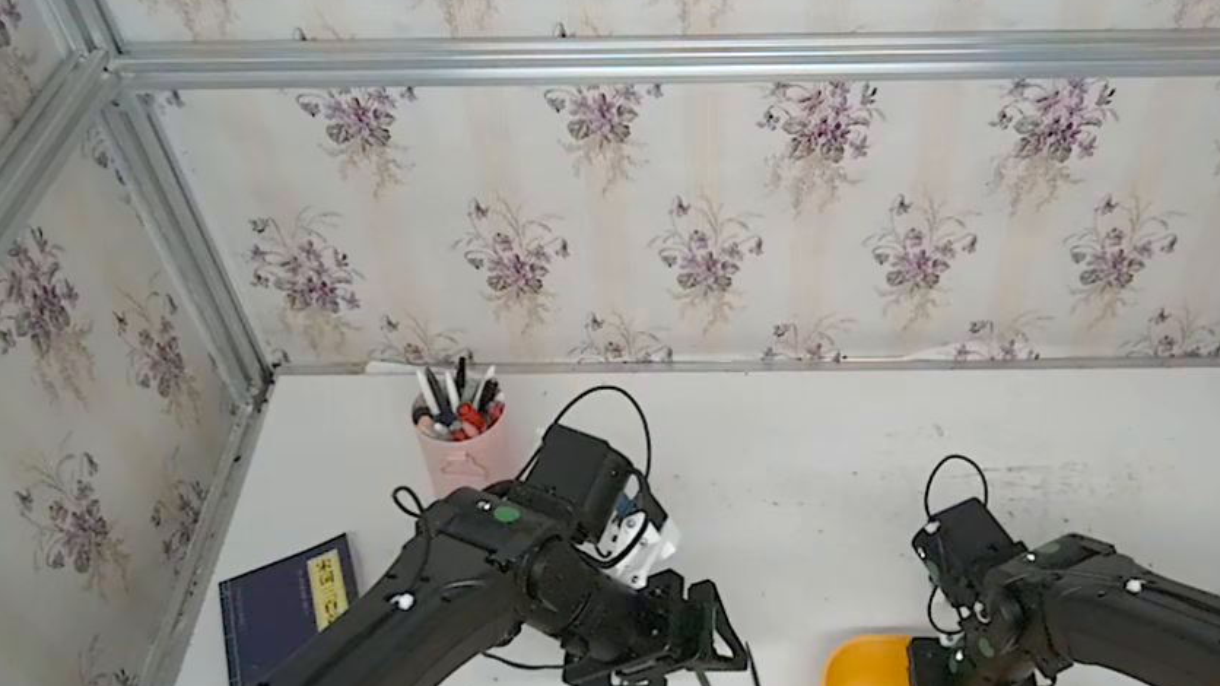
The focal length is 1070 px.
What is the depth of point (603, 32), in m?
0.980
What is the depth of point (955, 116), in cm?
105.3
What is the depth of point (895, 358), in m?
1.273
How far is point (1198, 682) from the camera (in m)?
0.576
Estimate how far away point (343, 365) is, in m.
1.249
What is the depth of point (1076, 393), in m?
1.259
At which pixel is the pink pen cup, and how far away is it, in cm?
(453, 467), 103.8 cm
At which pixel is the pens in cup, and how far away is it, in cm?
(447, 407), 106.3 cm
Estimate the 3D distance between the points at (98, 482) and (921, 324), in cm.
86.4
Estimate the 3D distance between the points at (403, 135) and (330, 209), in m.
0.127
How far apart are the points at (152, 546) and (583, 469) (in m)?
0.627
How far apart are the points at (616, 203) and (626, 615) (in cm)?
53.6
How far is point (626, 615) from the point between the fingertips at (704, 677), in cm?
11.8
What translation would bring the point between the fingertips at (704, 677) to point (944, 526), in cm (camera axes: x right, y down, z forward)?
17.8, -11.8, -3.2
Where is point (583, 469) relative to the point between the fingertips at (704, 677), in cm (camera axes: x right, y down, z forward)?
-7.5, -16.0, -13.3
